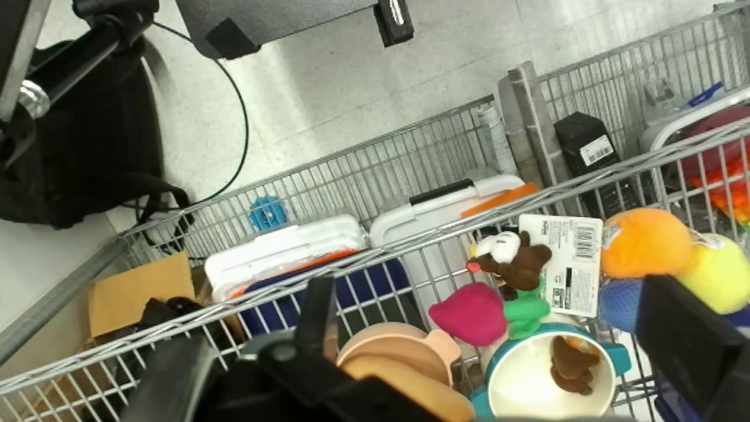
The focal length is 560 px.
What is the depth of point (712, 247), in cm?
51.6
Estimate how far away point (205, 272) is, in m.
1.029
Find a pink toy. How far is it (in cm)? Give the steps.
Location: (467, 315)
Opposite edges: (448, 332), (501, 299)
Size in the image = √((501 − 448)² + (332 − 299)²) = 62 px
Real size ≈ 6.3 cm
Distance = focal length × real size ÷ size in the image = 560 × 6.3 ÷ 62 = 56.9 cm
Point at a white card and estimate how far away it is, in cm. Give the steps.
Location: (568, 233)
Opposite edges: (555, 311), (561, 216)
Size in the image = √((561 − 555)² + (311 − 216)²) = 95 px
Real size ≈ 9.8 cm
Distance = focal length × real size ÷ size in the image = 560 × 9.8 ÷ 95 = 57.8 cm
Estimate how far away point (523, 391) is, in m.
0.598
